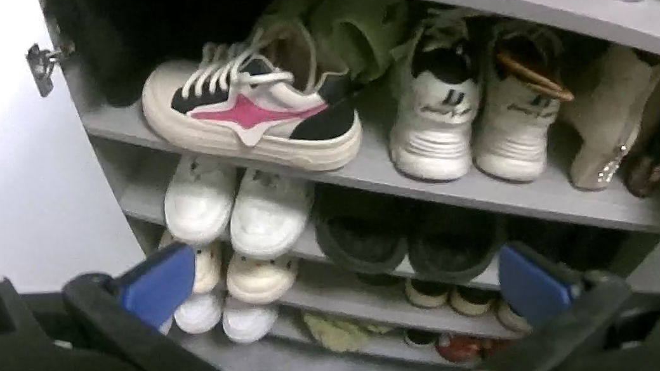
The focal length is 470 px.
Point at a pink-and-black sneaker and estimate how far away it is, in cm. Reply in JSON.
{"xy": [271, 98], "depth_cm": 43.4}
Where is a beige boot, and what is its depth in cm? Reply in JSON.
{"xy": [624, 96], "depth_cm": 40.8}
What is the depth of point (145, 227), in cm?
73.5
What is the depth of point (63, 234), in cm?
51.4
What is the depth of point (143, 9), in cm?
46.3
